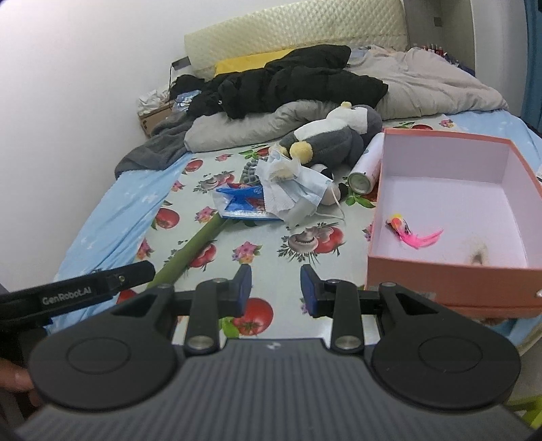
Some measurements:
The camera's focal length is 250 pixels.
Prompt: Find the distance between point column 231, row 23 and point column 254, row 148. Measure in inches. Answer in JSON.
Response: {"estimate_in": 60.6}

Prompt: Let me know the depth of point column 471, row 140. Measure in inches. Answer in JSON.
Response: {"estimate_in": 15.4}

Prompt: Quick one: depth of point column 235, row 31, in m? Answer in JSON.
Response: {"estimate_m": 1.614}

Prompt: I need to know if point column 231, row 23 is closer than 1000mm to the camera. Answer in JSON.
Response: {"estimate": false}

